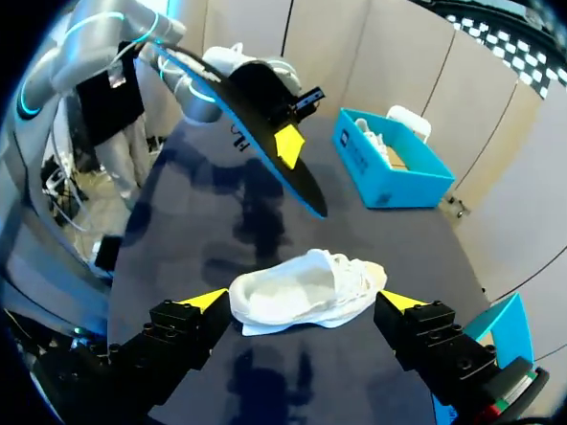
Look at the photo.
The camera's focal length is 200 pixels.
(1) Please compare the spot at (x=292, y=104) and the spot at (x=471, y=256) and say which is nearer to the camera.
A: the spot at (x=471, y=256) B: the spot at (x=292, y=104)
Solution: B
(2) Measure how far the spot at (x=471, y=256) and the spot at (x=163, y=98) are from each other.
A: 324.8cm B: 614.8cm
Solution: A
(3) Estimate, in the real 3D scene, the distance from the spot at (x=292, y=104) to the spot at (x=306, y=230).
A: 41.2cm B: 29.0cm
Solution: B
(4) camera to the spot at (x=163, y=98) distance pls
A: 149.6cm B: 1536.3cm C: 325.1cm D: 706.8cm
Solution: A
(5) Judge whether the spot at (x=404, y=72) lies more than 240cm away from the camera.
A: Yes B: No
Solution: B
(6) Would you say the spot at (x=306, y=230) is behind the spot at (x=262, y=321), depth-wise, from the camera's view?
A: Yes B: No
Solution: A
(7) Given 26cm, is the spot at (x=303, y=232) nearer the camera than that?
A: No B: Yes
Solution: A
